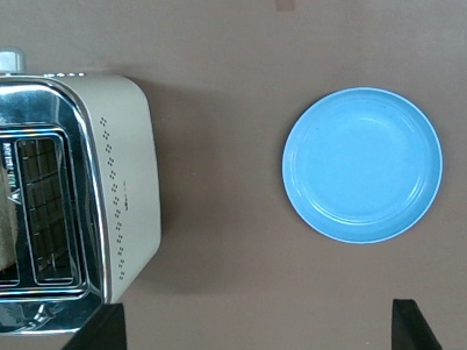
If the image centre were the origin and the x-axis pointed left, would the toaster at (69, 135)'s x value be positive or negative? Answer: positive
If the image centre were the origin and the x-axis pointed left, would the plate at (363, 150)'s x value be positive or negative? Answer: negative
